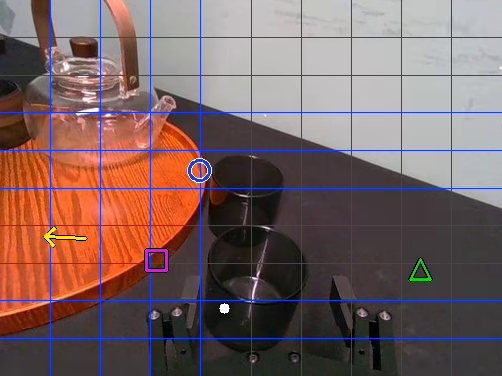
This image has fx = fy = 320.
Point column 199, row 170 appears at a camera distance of 37.1 cm.
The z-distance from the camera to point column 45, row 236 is 27.2 cm.
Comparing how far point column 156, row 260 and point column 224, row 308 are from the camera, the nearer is point column 224, row 308.
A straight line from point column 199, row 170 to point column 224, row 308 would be 20.3 cm long.
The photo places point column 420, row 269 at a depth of 29.6 cm.
